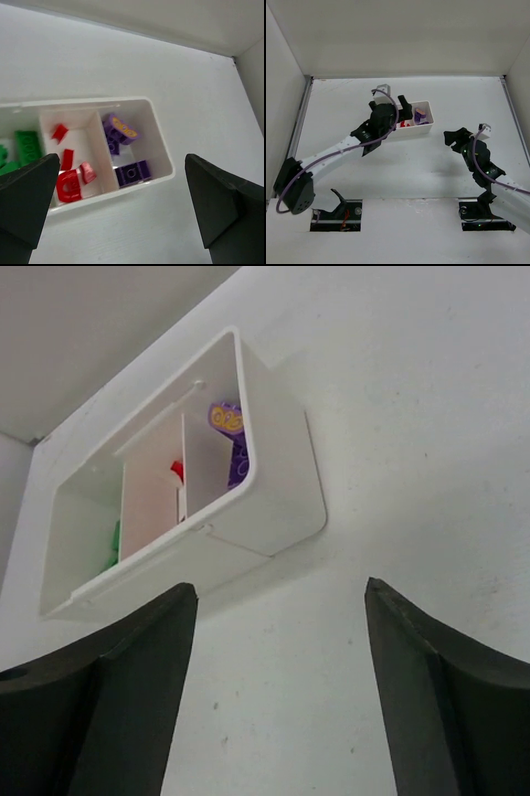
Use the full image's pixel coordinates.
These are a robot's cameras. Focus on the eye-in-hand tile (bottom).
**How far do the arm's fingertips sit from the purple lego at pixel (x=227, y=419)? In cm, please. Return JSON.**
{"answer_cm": 22.8}

